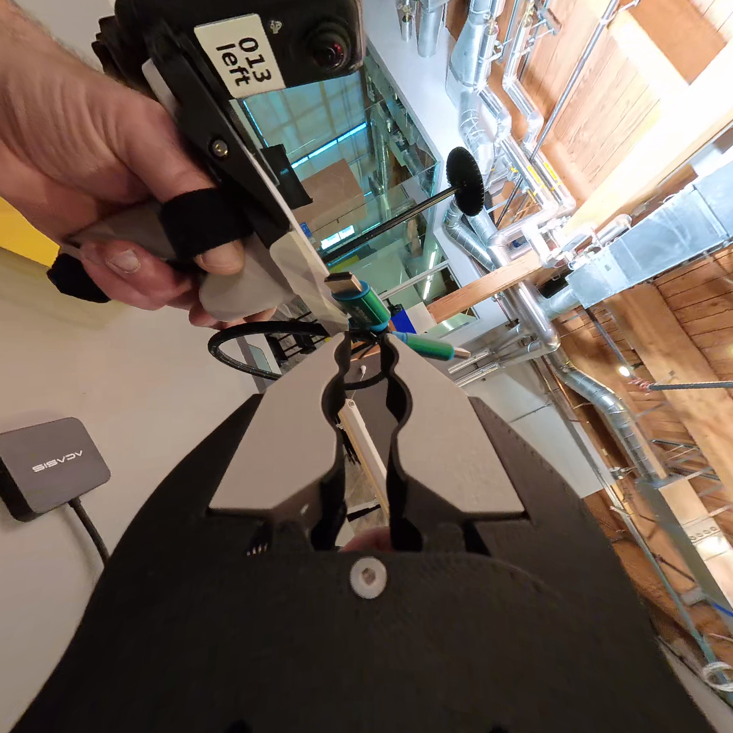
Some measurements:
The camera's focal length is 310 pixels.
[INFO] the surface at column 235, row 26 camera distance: 138 millimetres
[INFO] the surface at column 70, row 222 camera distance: 148 millimetres
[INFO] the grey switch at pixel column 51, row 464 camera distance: 221 millimetres
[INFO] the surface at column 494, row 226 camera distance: 3509 millimetres
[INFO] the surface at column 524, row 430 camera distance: 4560 millimetres
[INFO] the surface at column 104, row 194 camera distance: 138 millimetres
